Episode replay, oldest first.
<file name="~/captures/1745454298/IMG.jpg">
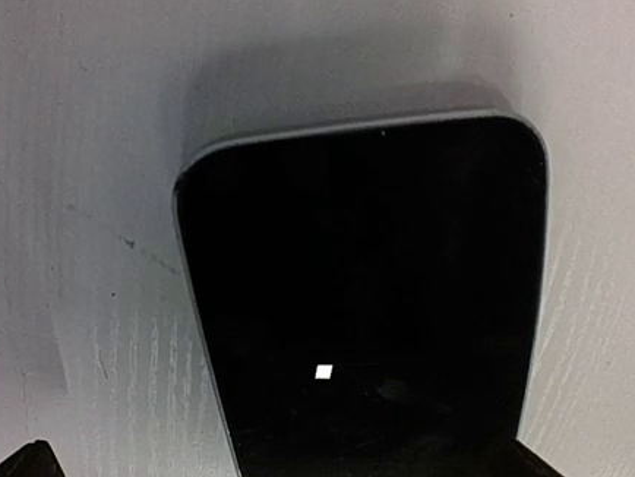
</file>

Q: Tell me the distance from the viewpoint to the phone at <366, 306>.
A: 3.8 inches
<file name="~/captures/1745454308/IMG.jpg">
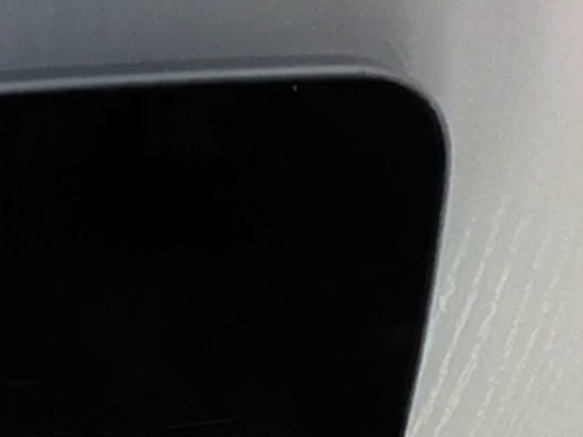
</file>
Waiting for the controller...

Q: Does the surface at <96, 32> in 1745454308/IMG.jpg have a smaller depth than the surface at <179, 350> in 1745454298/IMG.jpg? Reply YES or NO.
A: YES
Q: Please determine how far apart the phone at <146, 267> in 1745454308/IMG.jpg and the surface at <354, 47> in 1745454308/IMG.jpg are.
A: 1.4 inches
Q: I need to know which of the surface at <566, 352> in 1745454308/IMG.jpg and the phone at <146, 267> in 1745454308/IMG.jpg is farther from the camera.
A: the surface at <566, 352> in 1745454308/IMG.jpg
